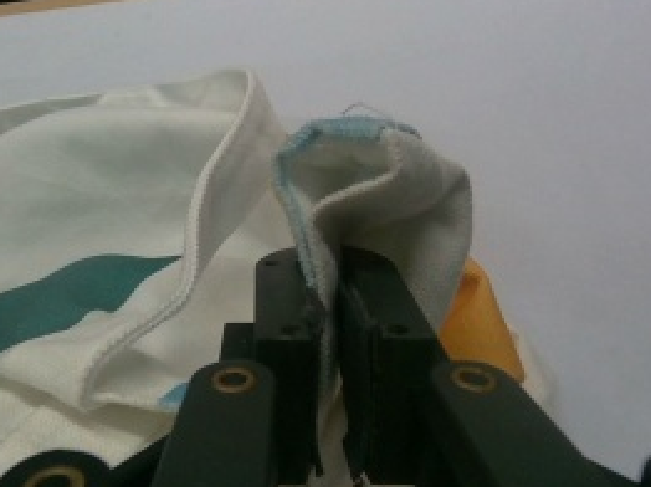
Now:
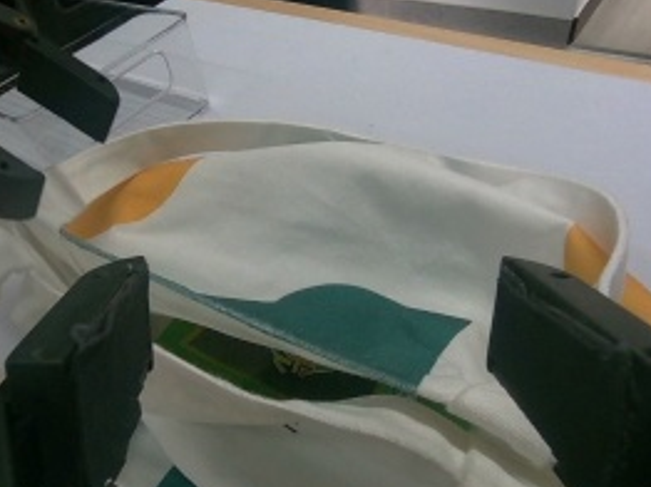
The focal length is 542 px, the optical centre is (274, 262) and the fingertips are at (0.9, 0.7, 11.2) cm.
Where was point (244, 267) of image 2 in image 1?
out of view
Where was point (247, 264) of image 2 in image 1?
out of view
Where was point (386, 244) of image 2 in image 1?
[117, 202]
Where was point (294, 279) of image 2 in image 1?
[37, 269]
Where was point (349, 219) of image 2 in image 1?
[73, 190]
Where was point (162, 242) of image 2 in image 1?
out of view
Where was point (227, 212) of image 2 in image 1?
out of view
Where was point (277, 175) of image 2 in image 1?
out of view
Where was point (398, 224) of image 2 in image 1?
[120, 178]
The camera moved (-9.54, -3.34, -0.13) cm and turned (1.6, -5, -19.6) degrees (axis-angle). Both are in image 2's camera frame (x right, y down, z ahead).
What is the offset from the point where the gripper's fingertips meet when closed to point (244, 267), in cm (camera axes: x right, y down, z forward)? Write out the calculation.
In image 1: out of view, so can't triangulate
Depth ≈ 27.1 cm
Right of the camera = (x - centre x) · depth / focal length = (244 - 274) · 27.1 / 542 = -1.5 cm
Down from the camera = (y - centre y) · depth / focal length = (267 - 262) · 27.1 / 542 = 0.2 cm
From the fingertips = (right, down, depth) - fingertips = (-1.5, 0.2, 27.1) - (0.9, 0.7, 11.2) = (-2.4, -0.5, 15.9) cm
Would the fingertips close on that exact spot? no
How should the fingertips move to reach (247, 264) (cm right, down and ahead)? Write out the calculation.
In image 1: out of view, so can't triangulate
Depth ≈ 27.2 cm
Right of the camera = (x - centre x) · depth / focal length = (247 - 274) · 27.2 / 542 = -1.4 cm
Down from the camera = (y - centre y) · depth / focal length = (264 - 262) · 27.2 / 542 = 0.1 cm
From the fingertips = (right, down, depth) - fingertips = (-1.4, 0.1, 27.2) - (0.9, 0.7, 11.2) = (-2.3, -0.6, 16.0) cm
Would the fingertips close on that exact spot? no
